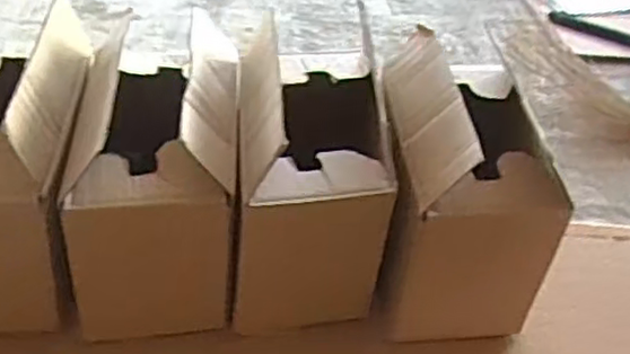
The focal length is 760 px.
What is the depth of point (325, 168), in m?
0.65
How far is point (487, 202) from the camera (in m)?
0.65
